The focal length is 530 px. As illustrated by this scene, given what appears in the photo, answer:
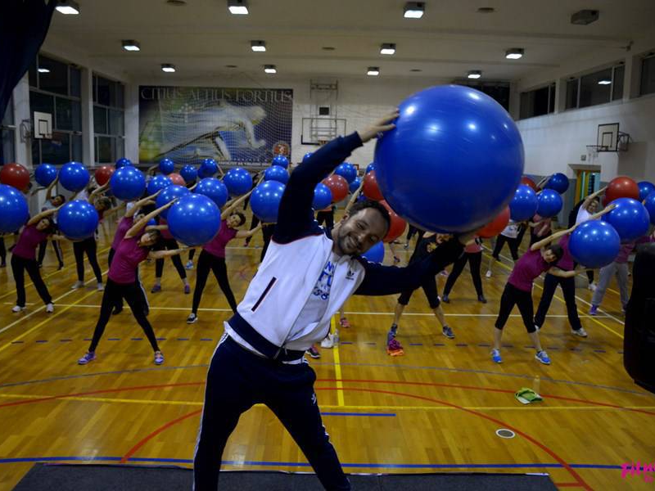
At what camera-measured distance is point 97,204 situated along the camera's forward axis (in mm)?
6860

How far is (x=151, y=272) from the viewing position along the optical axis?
30.9ft

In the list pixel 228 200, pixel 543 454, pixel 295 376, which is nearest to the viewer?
pixel 295 376

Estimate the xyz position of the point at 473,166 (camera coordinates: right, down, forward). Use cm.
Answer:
(55, -30, 201)

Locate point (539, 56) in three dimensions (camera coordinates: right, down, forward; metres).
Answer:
(5.78, -5.18, 14.58)

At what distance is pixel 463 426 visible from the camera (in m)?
4.40

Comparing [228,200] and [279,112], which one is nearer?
[228,200]

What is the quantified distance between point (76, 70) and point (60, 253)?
8.97 metres

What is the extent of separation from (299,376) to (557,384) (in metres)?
3.92

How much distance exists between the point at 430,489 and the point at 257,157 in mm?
17476

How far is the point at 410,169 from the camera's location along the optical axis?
207 centimetres

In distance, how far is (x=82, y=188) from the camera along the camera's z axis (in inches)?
341

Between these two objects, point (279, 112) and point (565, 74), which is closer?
point (565, 74)

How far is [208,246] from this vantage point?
6.59m

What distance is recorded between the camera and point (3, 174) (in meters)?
8.44

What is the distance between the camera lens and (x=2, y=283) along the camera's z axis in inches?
321

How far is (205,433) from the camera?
2.36 m

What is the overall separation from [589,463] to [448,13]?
30.1 feet

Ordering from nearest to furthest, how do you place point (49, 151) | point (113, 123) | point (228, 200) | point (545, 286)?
point (545, 286) < point (228, 200) < point (49, 151) < point (113, 123)

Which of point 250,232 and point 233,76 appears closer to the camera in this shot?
point 250,232

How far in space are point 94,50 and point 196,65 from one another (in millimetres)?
3331

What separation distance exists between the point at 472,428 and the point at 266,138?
54.8 feet

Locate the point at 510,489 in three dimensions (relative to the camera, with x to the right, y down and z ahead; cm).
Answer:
(116, 155, 338)
